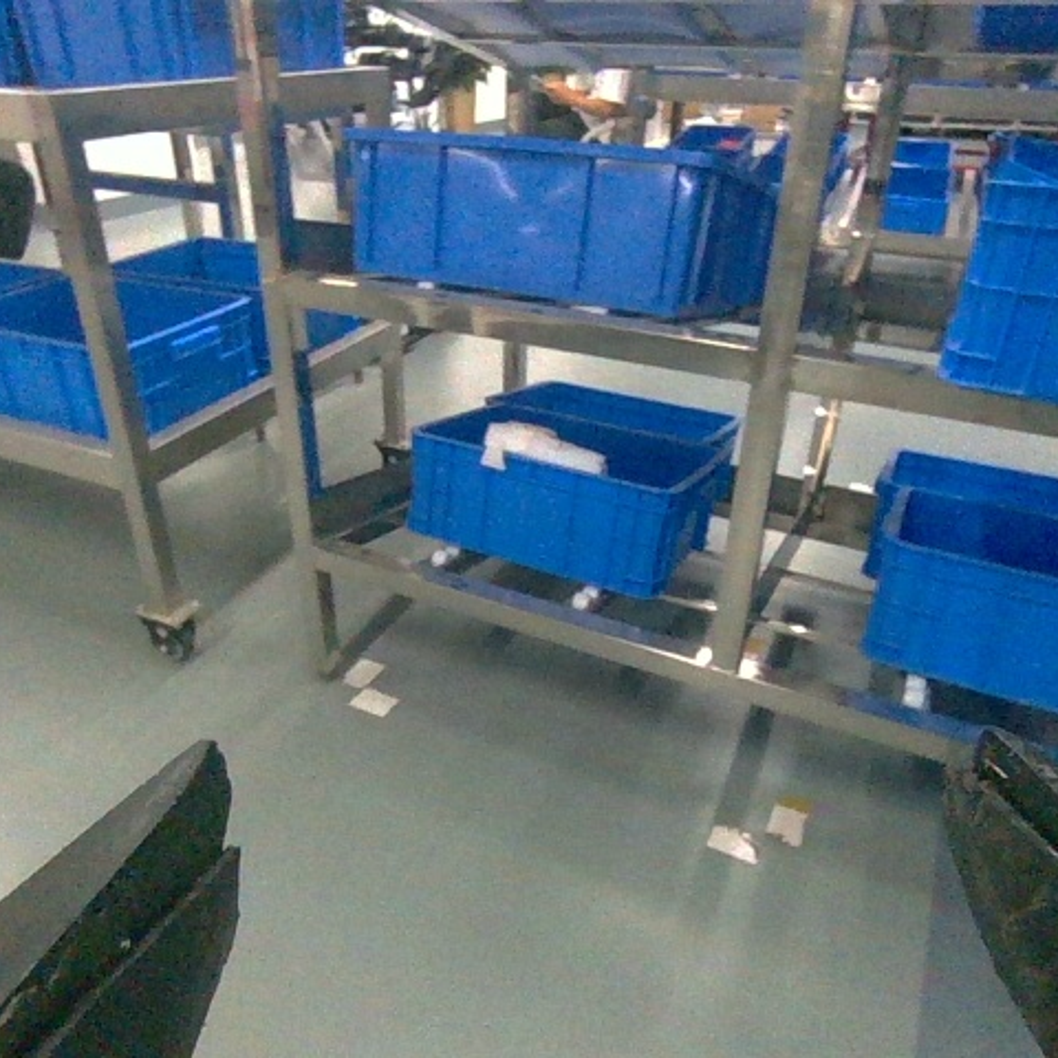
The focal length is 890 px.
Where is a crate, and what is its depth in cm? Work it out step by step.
Position in the image: (618, 530)
Edges: (412, 466), (696, 528)
Apparent size = sqrt((696 - 412)**2 + (528 - 466)**2) = 291 px
Actual size ~ 43.3 cm
Distance from the camera = focal length * actual size / apparent size = 890 * 43.3 / 291 = 132.4 cm
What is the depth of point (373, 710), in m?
1.44
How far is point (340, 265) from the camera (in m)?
1.20
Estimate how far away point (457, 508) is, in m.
1.34
